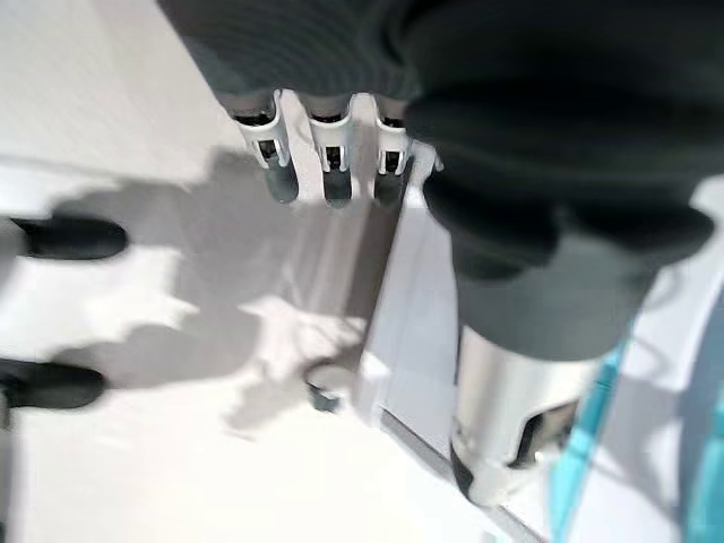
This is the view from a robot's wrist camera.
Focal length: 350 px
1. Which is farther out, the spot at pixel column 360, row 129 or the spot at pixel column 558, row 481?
spot at pixel column 360, row 129
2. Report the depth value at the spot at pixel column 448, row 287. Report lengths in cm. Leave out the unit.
53.4
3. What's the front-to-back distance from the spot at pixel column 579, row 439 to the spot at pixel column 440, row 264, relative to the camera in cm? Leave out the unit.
21.0
